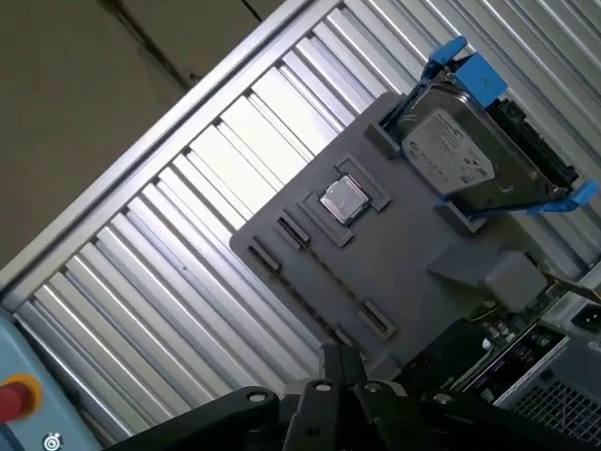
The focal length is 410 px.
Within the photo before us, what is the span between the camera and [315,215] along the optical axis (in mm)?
362

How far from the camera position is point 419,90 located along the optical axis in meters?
0.26

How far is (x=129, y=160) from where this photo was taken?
37.7 cm

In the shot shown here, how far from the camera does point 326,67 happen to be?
1.243 feet

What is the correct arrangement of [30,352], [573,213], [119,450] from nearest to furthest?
[119,450] → [30,352] → [573,213]

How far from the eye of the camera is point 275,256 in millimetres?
369

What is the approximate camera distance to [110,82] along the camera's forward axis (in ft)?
3.61

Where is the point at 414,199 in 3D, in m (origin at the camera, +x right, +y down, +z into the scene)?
(0.104, -0.024, 0.370)

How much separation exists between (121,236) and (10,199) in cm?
94.7

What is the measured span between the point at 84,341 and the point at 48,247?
0.09 meters

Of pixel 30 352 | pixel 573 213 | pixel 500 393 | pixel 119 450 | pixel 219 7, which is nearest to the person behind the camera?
pixel 119 450

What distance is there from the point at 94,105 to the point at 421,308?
3.498 feet

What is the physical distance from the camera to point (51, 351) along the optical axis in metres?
0.38

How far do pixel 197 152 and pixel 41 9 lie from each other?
1.06m

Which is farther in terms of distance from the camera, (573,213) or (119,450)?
(573,213)

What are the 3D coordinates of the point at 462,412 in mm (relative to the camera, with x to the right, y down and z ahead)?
(44, 50, 107)

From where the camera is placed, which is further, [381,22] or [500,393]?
[381,22]

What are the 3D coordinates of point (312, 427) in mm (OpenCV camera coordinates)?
(3, 46, 91)

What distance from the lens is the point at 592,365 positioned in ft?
0.92

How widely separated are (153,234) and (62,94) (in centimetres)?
94.6

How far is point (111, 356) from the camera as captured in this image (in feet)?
1.24

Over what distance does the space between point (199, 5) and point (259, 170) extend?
0.92 meters

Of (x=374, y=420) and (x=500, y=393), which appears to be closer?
(x=374, y=420)
